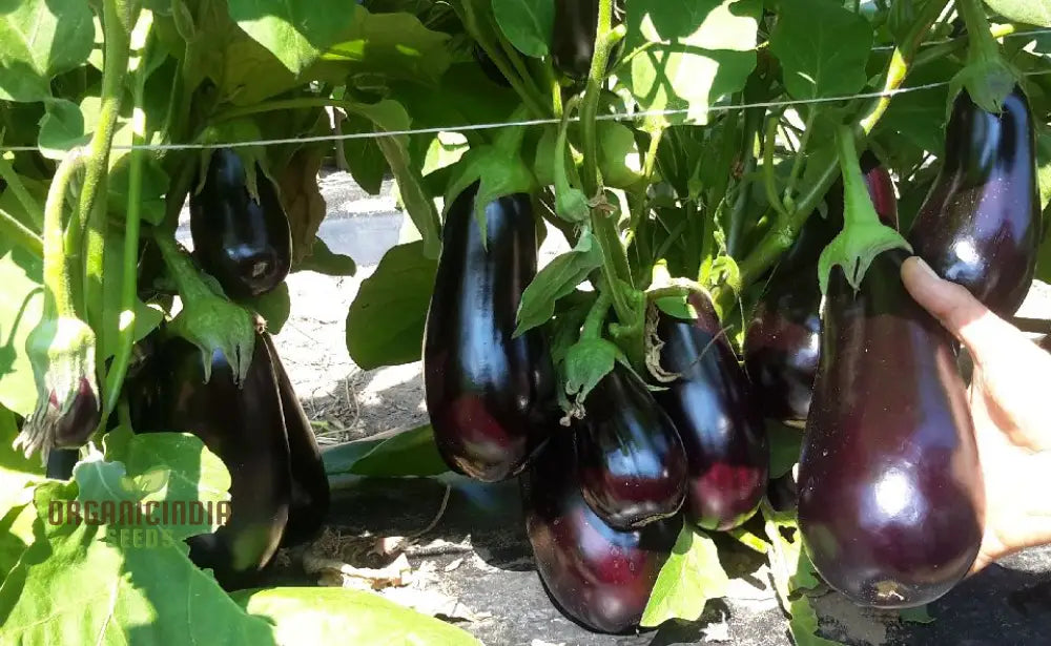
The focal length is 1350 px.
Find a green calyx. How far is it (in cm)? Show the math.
Pixel: (856, 223)
Endpoints: (849, 128), (856, 290)
Span in pixels = √((856 − 849)² + (290 − 128)²) = 162 px
Actual span ≈ 8.6 cm
Distance from the camera = focal length × actual span ÷ span in pixels = 1350 × 8.6 ÷ 162 = 71.7 cm
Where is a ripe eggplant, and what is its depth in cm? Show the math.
Pixel: (887, 449)
Endpoints: (878, 256), (897, 606)
Span in pixels = √((897 − 878)² + (606 − 256)²) = 351 px
Actual span ≈ 17.5 cm
Distance from the camera = focal length × actual span ÷ span in pixels = 1350 × 17.5 ÷ 351 = 67.3 cm
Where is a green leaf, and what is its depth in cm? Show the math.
Pixel: (405, 170)
Endpoints: (379, 103), (436, 256)
Span in pixels = √((436 − 379)² + (256 − 103)²) = 163 px
Actual span ≈ 9.9 cm
Distance from the camera = focal length × actual span ÷ span in pixels = 1350 × 9.9 ÷ 163 = 82.0 cm
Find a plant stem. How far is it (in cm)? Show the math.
Pixel: (130, 244)
Endpoints: (105, 417), (146, 42)
Span in pixels = √((146 − 105)² + (417 − 42)²) = 377 px
Actual span ≈ 18.8 cm
Distance from the camera = focal length × actual span ÷ span in pixels = 1350 × 18.8 ÷ 377 = 67.3 cm
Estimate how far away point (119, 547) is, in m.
0.653
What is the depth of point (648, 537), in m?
0.804
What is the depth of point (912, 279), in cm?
69.2
